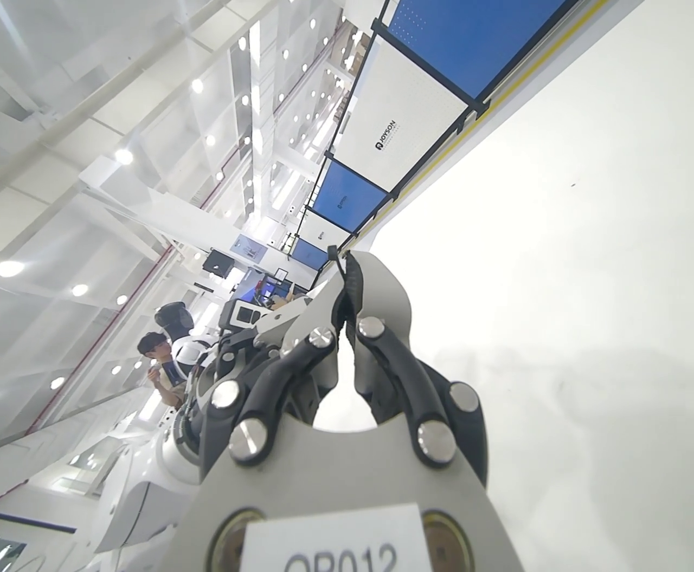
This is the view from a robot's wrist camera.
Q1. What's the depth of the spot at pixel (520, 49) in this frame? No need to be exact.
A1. 6 ft

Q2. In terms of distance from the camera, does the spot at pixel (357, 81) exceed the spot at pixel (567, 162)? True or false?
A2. true

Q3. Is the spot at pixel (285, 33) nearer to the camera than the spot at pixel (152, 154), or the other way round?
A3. the spot at pixel (152, 154)

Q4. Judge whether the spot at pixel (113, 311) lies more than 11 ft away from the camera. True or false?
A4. true

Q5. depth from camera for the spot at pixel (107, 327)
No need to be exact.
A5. 19 ft

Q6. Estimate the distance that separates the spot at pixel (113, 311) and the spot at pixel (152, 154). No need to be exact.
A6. 13 ft

